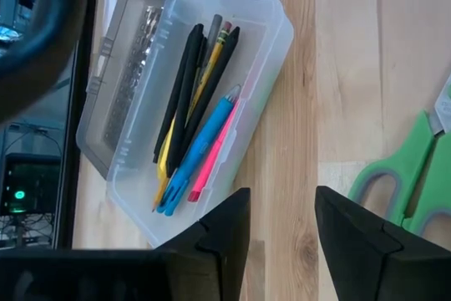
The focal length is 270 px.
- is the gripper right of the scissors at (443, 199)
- No.
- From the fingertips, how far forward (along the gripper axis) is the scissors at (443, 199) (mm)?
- Close to 26 mm.
